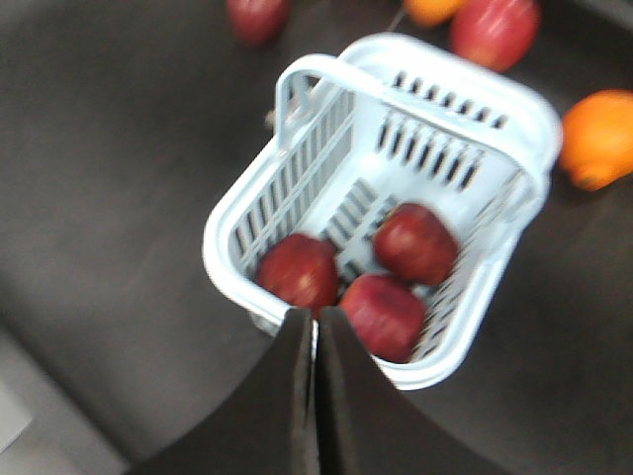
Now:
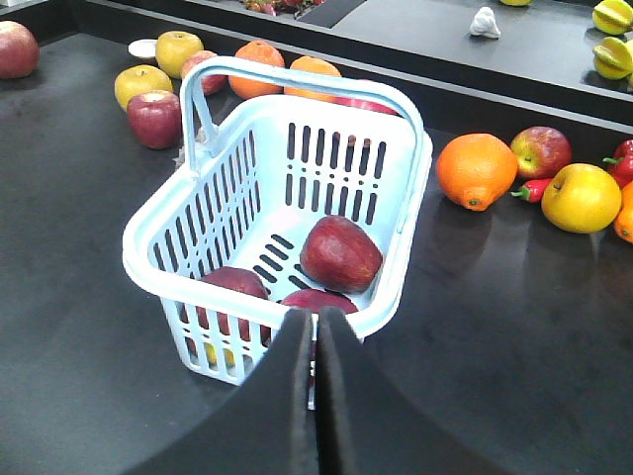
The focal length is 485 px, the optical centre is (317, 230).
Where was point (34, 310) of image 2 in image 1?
[128, 227]
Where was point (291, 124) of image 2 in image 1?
[401, 71]
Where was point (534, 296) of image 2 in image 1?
[620, 306]
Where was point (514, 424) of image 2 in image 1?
[552, 439]
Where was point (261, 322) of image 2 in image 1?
hidden
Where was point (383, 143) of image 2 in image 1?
[499, 115]
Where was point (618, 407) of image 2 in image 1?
out of view
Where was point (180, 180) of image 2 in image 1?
[267, 159]
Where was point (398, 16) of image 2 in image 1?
out of view
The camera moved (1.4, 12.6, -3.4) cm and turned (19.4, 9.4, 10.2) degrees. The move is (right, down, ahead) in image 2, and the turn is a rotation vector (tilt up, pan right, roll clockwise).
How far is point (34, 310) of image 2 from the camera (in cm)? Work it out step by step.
Match in image 1: (128, 227)
Lens distortion: small
With the camera's turn undone = (128, 227) rotated by (-19.4, -9.4, -10.2) degrees = (29, 453)
Disparity in y = 453 - 310 = 143 px
Pixels from centre = 453 - 230 = 223 px
Depth = (focal length · move down - pixels from centre · move ahead) / disparity = (485 · 12.6 - 223 · (-3.4)) / 143 = (6111 - (-758.2)) / 143 = 6869.2 / 143 = 48.0 cm
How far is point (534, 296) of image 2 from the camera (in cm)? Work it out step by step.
Match in image 1: (620, 306)
Lens distortion: small
With the camera's turn undone = (620, 306) rotated by (-19.4, -9.4, -10.2) degrees = (564, 423)
Disparity in y = 423 - 296 = 127 px
Pixels from centre = 423 - 230 = 193 px
Depth = (focal length · move down - pixels from centre · move ahead) / disparity = (485 · 12.6 - 193 · (-3.4)) / 127 = (6111 - (-656.2)) / 127 = 6767.2 / 127 = 53.3 cm
